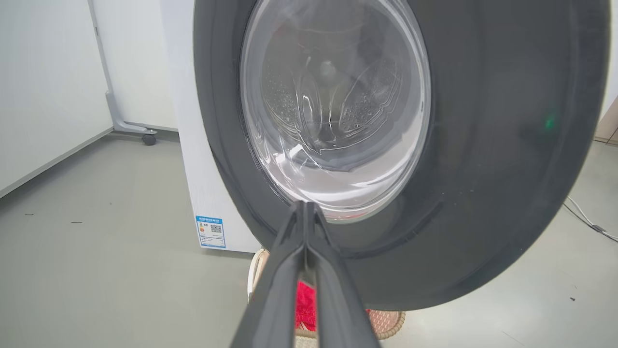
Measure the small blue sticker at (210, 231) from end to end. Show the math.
Actual size ≈ 6.6 cm
Endpoints: (198, 233), (223, 230)
Size in pixels = √((223 − 198)² + (233 − 230)²) = 25 px
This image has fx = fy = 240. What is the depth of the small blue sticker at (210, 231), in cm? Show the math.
Depth = focal length × actual size / size in pixels = 240 × 6.6 / 25 = 63.4 cm
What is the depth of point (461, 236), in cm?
17.8
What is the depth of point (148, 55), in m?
0.90
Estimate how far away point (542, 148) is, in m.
0.13
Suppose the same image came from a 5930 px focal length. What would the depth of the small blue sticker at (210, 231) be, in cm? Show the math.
Depth = focal length × actual size / size in pixels = 5930 × 6.6 / 25 = 1565.5 cm
